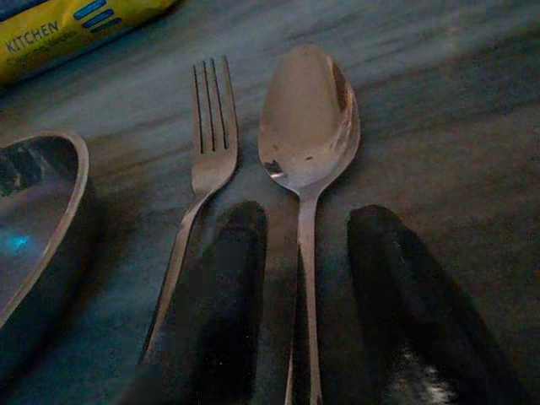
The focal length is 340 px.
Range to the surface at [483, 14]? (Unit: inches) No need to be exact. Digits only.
5
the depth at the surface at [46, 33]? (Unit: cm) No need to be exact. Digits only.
29
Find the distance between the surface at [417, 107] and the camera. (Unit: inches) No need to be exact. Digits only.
5
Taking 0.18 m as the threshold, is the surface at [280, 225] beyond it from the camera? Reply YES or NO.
NO.
